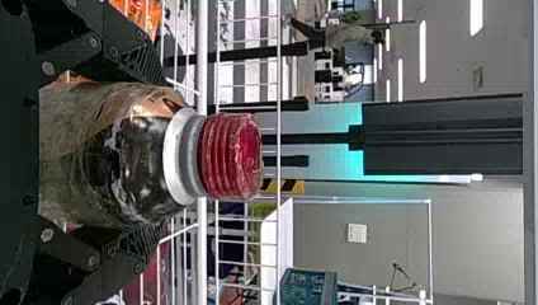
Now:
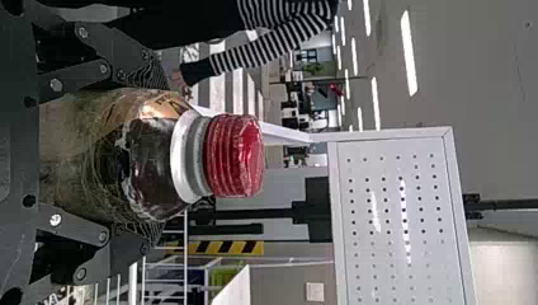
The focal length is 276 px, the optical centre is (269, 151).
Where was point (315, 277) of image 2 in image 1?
[359, 217]
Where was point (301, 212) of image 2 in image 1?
[358, 137]
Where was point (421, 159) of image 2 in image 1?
out of view
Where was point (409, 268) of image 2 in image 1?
out of view
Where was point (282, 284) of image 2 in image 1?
[322, 223]
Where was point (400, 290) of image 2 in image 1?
out of view
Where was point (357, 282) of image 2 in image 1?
out of view
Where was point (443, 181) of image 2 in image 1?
out of view
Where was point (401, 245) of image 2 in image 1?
out of view
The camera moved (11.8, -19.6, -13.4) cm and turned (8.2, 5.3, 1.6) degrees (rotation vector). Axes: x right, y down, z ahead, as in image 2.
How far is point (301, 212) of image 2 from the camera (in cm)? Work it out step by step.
In image 1: (358, 137)
Lens distortion: small
With the camera's turn undone = (358, 137) rotated by (-8.2, -5.3, -1.6) degrees = (331, 174)
Parallax in y = 174 - 212 = -38 px
Pixels from centre = 174 - 151 = 23 px
Depth = (focal length * move down - pixels from centre * move ahead) / parallax = (276 * (-19.6) - 23 * (-13.4)) / (-38) = (-5409.6 - (-308.2)) / (-38) = -5101.4 / (-38) = 134.2 cm
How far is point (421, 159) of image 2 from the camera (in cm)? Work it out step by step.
In image 1: out of view, so can't triangulate
Depth by eye: about 41.8 cm
